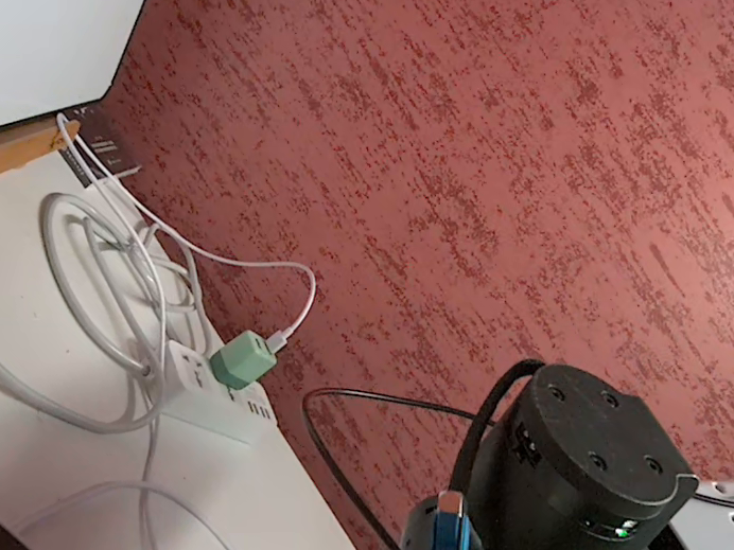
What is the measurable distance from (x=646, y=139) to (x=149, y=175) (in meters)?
0.562

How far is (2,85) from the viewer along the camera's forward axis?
439 mm

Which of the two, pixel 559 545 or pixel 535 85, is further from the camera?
pixel 535 85

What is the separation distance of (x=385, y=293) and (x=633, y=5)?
39.2cm

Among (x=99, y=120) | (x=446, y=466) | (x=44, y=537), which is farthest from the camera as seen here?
(x=446, y=466)

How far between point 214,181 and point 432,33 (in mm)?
294

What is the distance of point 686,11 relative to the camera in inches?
30.07

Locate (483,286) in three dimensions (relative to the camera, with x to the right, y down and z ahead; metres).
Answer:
(0.127, 0.011, 0.812)

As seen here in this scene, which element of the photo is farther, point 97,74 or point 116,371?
point 97,74

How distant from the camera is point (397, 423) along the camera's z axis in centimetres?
83.8

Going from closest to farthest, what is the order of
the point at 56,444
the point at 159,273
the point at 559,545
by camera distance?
1. the point at 559,545
2. the point at 56,444
3. the point at 159,273

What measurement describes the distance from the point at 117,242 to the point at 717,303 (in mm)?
627

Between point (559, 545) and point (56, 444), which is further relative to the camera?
point (56, 444)

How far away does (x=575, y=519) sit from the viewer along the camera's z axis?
0.797 ft

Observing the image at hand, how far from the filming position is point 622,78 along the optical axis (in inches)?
30.58

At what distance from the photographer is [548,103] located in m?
0.786

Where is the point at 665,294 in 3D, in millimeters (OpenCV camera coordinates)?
(320, 18, 798)

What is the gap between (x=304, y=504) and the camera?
0.729 meters

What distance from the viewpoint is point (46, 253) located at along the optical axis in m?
0.546

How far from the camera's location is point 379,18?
790 mm

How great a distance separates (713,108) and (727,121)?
0.75 inches

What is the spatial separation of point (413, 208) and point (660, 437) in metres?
0.554

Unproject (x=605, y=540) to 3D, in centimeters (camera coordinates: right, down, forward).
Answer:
(7.8, 8.2, 24.6)
